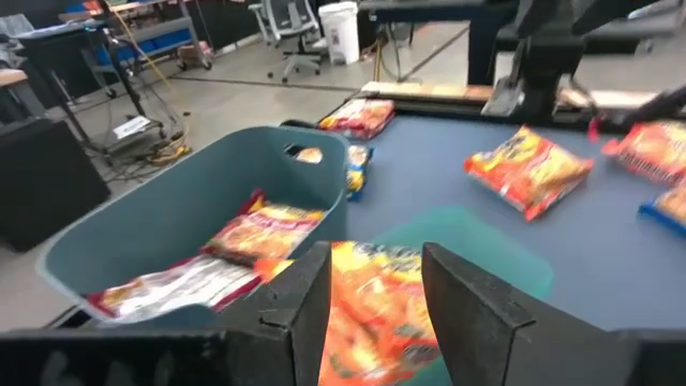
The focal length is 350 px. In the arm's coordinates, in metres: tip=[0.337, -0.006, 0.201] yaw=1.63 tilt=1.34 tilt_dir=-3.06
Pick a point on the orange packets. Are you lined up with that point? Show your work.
Orange packets: pixel (377, 311)
Spot straight below the gripper: below the picture
Error right in the picture ≈ 0.000 m
Error up in the picture ≈ 0.083 m
Picture right, in the arm's axes = (cos(yaw), sin(yaw)) = (cos(1.63), sin(1.63)) = (-0.059, 0.998)
Picture up, in the arm's axes = (-sin(yaw), cos(yaw)) = (-0.998, -0.059)
Move = error right × picture right + error up × picture up = 0.000 × (-0.059, 0.998) + 0.083 × (-0.998, -0.059) = (-0.083, -0.005) m
Target = tip + move = (0.337, -0.006) + (-0.083, -0.005) = (0.254, -0.011) m
Distance to move = √((-0.083)² + (-0.005)²) = 0.083 m
Lined up (within 0.02 m)? 0.083 ≥ 0.02, so no
